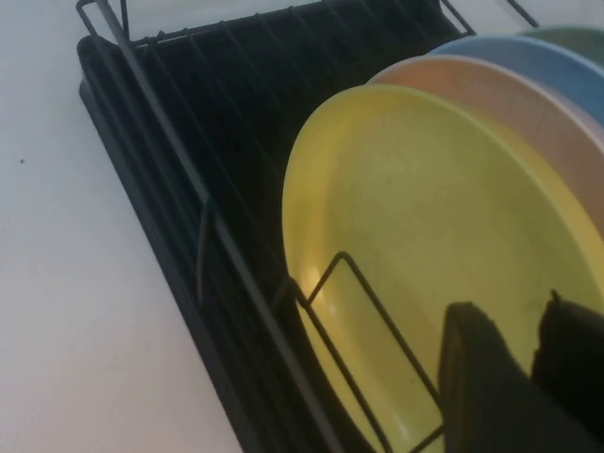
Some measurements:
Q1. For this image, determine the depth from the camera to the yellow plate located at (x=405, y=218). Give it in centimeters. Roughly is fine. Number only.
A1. 24

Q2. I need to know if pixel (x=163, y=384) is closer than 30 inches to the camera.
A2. Yes.

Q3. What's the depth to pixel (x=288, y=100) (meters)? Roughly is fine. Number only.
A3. 0.39

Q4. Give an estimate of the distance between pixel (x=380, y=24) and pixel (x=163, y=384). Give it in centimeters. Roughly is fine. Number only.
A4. 31

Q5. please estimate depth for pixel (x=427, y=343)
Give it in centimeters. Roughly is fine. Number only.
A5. 24

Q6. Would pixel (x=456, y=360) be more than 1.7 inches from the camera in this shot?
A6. Yes.

